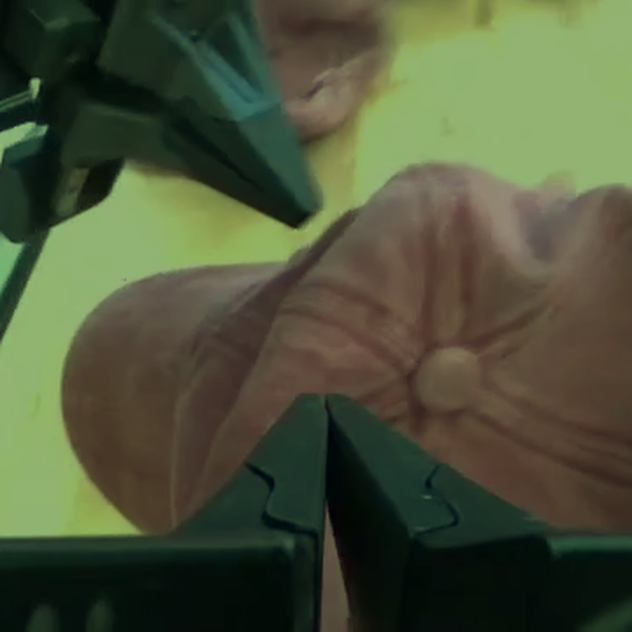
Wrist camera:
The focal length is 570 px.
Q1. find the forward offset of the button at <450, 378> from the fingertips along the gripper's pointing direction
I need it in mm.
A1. 43 mm.

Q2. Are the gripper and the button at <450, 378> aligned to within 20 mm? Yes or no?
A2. No.

